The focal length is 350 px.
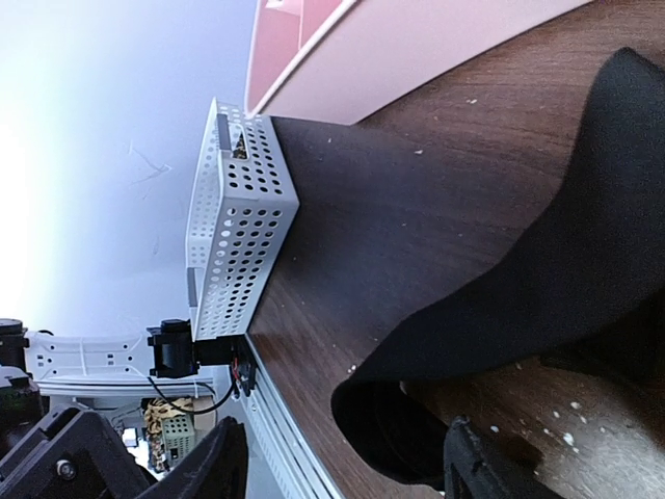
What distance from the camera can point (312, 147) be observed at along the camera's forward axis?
335 mm

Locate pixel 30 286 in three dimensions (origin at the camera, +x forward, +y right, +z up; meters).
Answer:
(0.550, -0.655, -0.083)

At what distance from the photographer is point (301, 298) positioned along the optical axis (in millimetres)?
344

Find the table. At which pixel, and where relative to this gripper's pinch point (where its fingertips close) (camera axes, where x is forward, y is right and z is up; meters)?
(416, 177), offset (0.113, 0.045, 0.096)

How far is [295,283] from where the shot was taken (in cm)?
35.9

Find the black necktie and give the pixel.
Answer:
(499, 291)

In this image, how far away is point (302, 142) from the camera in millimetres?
354

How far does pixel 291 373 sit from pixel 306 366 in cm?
4.1

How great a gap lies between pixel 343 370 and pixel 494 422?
0.145 metres

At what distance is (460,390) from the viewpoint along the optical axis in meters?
0.166

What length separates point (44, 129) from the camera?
48.0 cm

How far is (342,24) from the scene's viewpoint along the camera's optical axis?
0.127 m

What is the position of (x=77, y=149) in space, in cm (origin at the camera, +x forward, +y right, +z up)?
(52.7, -49.6, 18.7)

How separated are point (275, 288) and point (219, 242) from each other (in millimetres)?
95

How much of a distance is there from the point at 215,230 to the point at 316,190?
0.104 m

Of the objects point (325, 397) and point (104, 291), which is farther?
point (104, 291)

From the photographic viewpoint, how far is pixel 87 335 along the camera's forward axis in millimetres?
637

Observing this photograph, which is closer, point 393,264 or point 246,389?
point 393,264

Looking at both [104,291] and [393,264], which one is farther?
[104,291]
